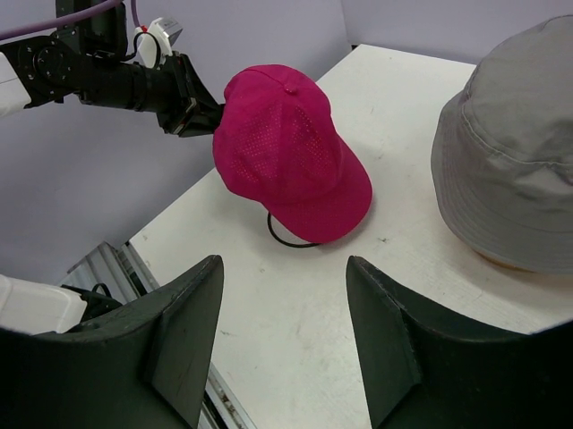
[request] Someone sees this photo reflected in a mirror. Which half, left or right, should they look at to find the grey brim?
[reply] left
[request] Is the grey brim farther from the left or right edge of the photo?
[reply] left
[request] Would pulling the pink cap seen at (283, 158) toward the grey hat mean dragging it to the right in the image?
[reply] yes
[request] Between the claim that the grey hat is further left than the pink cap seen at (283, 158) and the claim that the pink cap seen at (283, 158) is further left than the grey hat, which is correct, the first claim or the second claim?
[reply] the second claim
